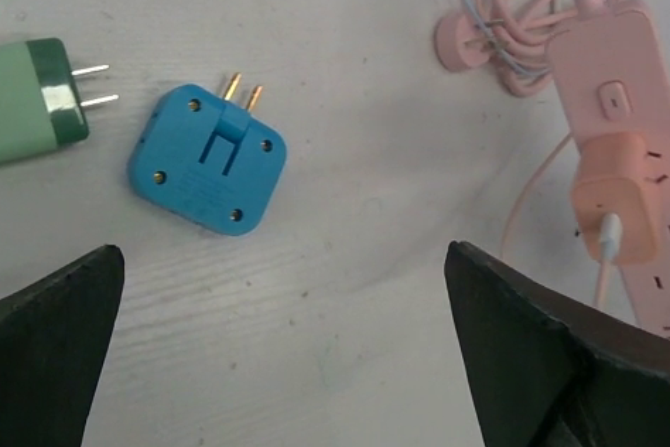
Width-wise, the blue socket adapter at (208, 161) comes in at 65 mm.
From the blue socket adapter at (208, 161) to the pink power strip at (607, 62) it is 179 mm.
